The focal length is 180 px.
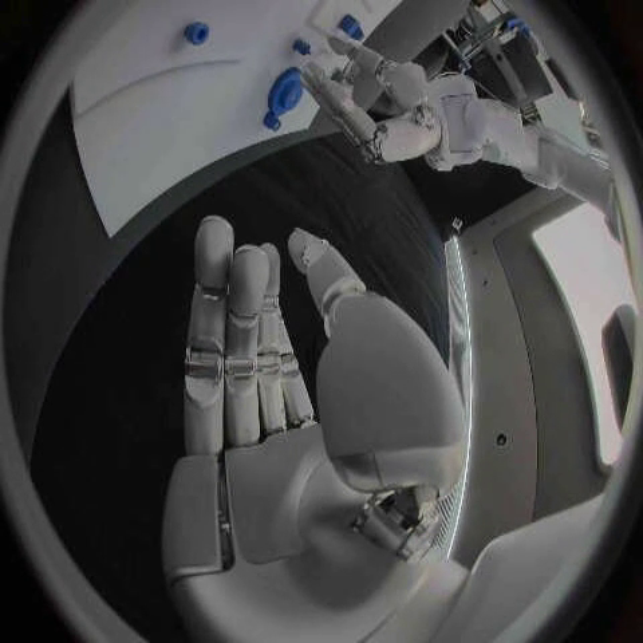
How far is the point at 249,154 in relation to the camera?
0.795 feet

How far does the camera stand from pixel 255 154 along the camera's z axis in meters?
0.257

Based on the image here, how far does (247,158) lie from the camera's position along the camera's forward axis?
0.245 meters

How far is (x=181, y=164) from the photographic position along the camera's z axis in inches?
5.16

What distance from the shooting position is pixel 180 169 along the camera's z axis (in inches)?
5.30

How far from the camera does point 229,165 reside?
21.9 cm

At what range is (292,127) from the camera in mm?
269

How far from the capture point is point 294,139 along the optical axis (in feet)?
1.072

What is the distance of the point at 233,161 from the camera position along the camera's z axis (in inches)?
8.69
